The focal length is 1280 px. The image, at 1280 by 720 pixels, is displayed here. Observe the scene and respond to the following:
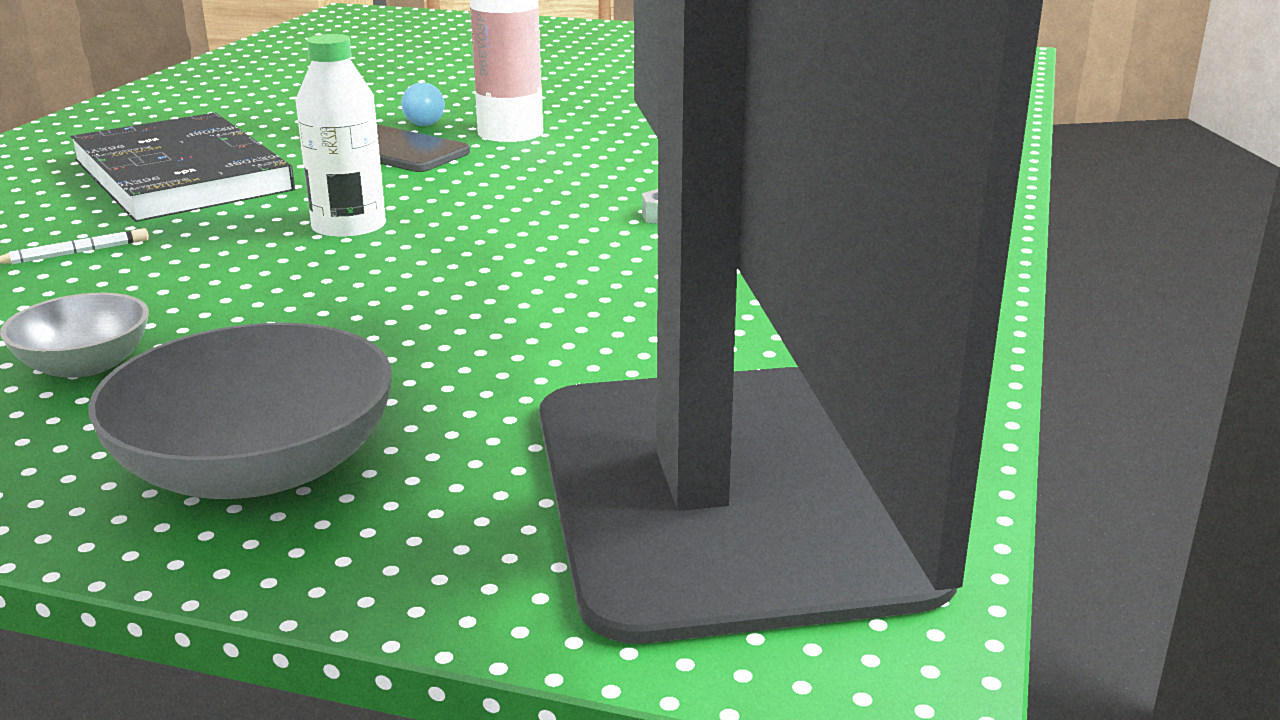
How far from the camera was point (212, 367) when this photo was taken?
702 millimetres

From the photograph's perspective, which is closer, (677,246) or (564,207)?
(677,246)

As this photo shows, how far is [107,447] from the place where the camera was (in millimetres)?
603

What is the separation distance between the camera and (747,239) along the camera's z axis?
538mm

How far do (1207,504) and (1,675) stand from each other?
1731mm

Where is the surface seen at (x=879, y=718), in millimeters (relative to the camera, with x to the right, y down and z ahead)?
(92, 138, 494)

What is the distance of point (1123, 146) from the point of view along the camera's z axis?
4.249 metres

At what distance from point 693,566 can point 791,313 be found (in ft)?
0.468

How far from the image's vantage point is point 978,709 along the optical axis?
1.635 ft

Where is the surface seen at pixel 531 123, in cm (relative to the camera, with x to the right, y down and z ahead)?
(-9.8, -21.4, 116.2)

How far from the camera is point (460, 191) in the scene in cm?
103.9

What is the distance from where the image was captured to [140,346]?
0.786 metres

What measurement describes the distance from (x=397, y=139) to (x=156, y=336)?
395 mm

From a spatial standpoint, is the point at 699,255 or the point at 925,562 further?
the point at 699,255

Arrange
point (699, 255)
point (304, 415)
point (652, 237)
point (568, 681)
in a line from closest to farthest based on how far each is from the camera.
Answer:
point (568, 681) → point (699, 255) → point (304, 415) → point (652, 237)

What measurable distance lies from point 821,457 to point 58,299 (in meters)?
0.472

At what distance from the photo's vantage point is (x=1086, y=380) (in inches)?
108.74
